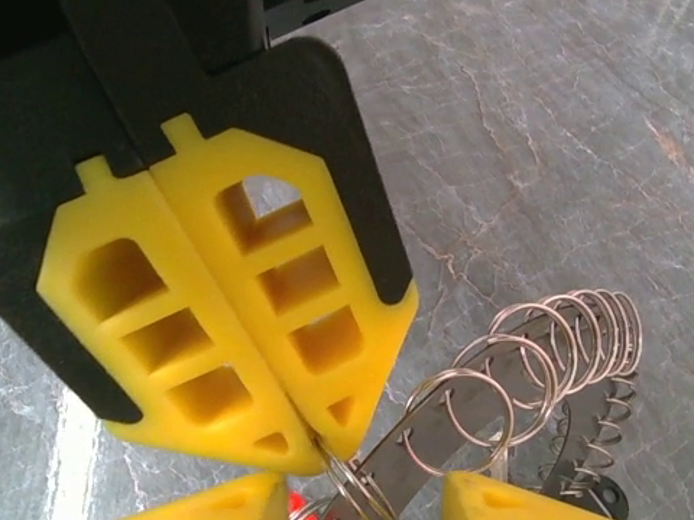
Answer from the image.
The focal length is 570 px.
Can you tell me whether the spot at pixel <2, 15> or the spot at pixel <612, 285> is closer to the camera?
spot at pixel <2, 15>
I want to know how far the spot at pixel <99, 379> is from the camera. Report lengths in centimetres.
8
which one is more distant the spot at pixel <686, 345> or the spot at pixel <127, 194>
spot at pixel <686, 345>
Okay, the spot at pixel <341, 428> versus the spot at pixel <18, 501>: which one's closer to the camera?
spot at pixel <341, 428>
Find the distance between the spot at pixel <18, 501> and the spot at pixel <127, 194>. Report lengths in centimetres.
21
